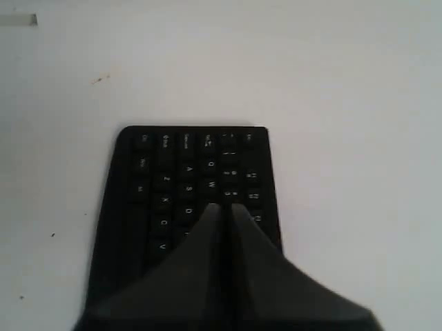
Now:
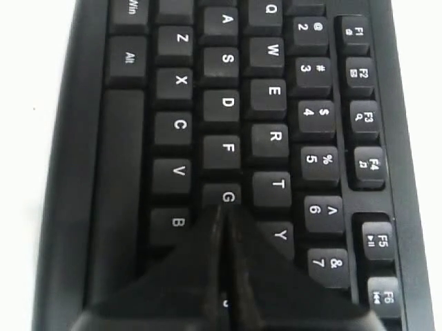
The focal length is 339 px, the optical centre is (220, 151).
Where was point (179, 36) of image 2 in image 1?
[165, 177]
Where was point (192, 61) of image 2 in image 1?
[171, 190]
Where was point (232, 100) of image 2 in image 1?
[190, 209]
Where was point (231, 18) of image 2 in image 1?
[191, 168]
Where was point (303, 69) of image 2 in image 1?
[226, 194]
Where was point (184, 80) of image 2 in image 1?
[167, 199]
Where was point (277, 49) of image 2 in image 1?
[214, 184]
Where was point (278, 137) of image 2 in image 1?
hidden
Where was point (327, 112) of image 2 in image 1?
hidden
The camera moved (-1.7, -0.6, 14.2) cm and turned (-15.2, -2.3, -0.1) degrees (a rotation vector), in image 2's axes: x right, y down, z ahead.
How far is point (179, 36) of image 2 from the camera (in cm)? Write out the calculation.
Same point in image 1: (165, 177)
Lens distortion: small
With the camera's turn undone = (165, 177) rotated by (15.2, 2.3, 0.1) degrees = (178, 86)
Parallax in y = 86 - 36 = 50 px
Pixels from centre = 86 - 151 = -65 px
Depth = (focal length * move down - pixels from centre * move ahead) / parallax = (339 * (-0.6) - (-65) * 14.2) / 50 = (-203.4 - (-923)) / 50 = 719.6 / 50 = 14.4 cm
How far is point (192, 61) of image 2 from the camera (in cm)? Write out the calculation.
Same point in image 1: (171, 190)
Lens distortion: small
With the camera's turn undone = (171, 190) rotated by (15.2, 2.3, 0.1) degrees = (185, 99)
Parallax in y = 99 - 61 = 38 px
Pixels from centre = 99 - 151 = -52 px
Depth = (focal length * move down - pixels from centre * move ahead) / parallax = (339 * (-0.6) - (-52) * 14.2) / 38 = (-203.4 - (-738.4)) / 38 = 535 / 38 = 14.1 cm
